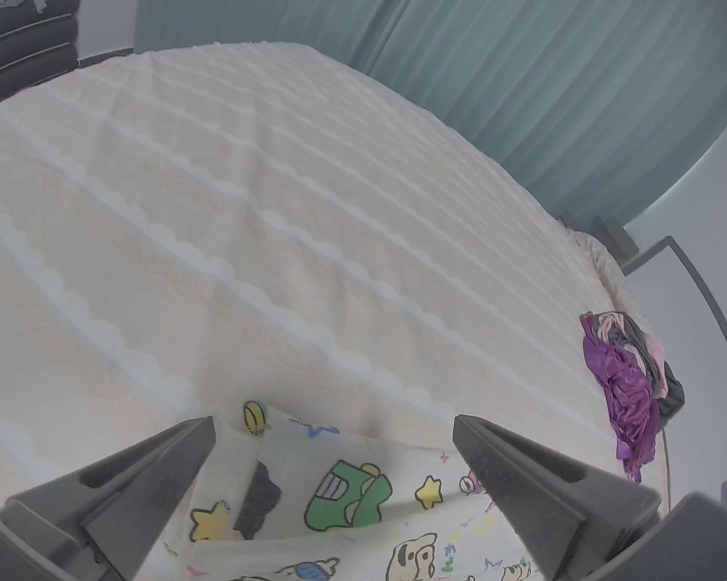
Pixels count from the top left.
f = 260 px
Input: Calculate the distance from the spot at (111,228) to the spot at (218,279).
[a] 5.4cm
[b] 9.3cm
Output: b
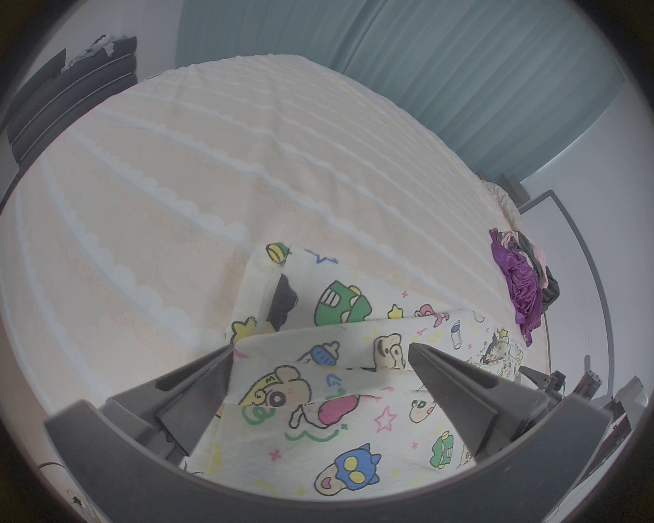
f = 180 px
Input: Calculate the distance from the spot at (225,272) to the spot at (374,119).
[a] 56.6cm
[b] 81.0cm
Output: a
